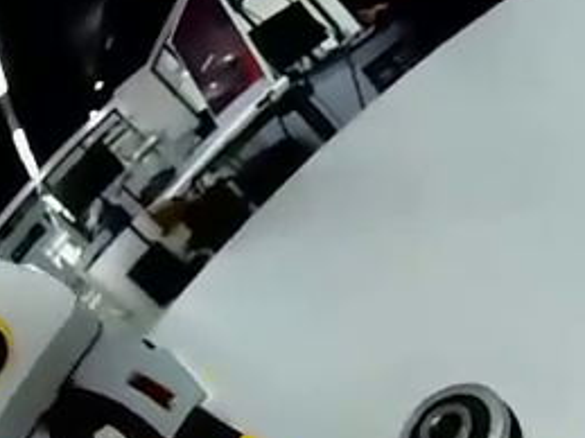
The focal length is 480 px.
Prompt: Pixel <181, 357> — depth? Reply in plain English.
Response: Along the camera's viewing axis, pixel <181, 357> is 425mm out.

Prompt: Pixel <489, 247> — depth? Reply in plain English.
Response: Along the camera's viewing axis, pixel <489, 247> is 241mm out.

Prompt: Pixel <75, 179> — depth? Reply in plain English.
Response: Along the camera's viewing axis, pixel <75, 179> is 3625mm out.

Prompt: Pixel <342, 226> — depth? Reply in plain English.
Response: Along the camera's viewing axis, pixel <342, 226> is 401mm out.

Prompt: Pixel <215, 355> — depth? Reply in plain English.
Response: Along the camera's viewing axis, pixel <215, 355> is 372mm out.

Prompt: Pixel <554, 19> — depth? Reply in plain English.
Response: Along the camera's viewing axis, pixel <554, 19> is 560mm out.

